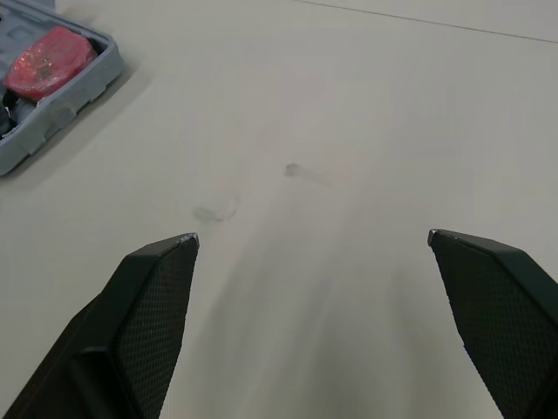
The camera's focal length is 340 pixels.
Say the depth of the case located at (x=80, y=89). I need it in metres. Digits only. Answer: 0.214
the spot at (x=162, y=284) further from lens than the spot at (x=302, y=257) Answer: no
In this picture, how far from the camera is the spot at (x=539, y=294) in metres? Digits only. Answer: 0.061
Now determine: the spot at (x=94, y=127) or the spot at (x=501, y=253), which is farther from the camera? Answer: spot at (x=94, y=127)
